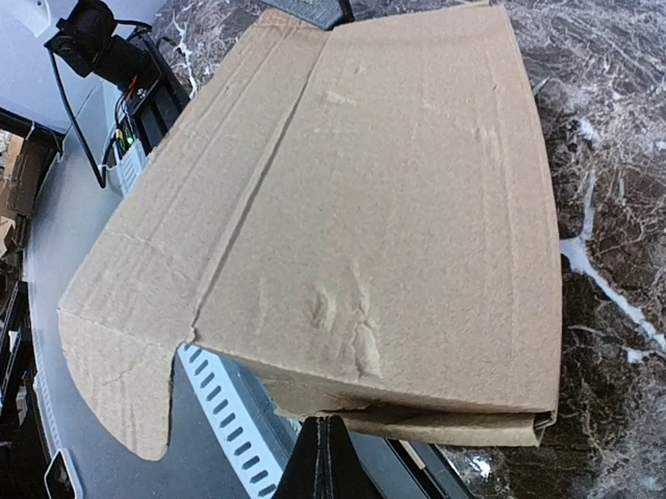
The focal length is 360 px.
Prompt: Of the spot at pixel (181, 331) and the spot at pixel (571, 315), which one is farther from the camera? Answer in a sentence.
Response: Given the spot at pixel (571, 315) and the spot at pixel (181, 331), the farther one from the lens is the spot at pixel (571, 315).

Prompt: Is the spot at pixel (567, 434) nearer the camera than the spot at pixel (178, 463), or is it the reverse? Answer in a sentence.
Response: Between the spot at pixel (567, 434) and the spot at pixel (178, 463), the one closer to the camera is the spot at pixel (567, 434).

Prompt: Compute the depth of the spot at pixel (349, 230) in camera coordinates. Roughly is fine. Tell me briefly.
Response: The spot at pixel (349, 230) sits 10 cm from the camera.

Prompt: what depth is the spot at pixel (503, 92) at
Roughly is fine. Answer in a sentence.
Response: The picture puts the spot at pixel (503, 92) at a depth of 11 cm.

Prompt: What's the distance from my viewpoint to the spot at pixel (350, 350)? Roughly is fine. Answer in a sentence.
Response: From where the picture was taken, the spot at pixel (350, 350) is about 8 cm away.

Prompt: Please give distance of the spot at pixel (350, 350) from the spot at pixel (503, 92). Roughly is fine. Answer in a sentence.
Response: As the crow flies, the spot at pixel (350, 350) to the spot at pixel (503, 92) is 11 cm.

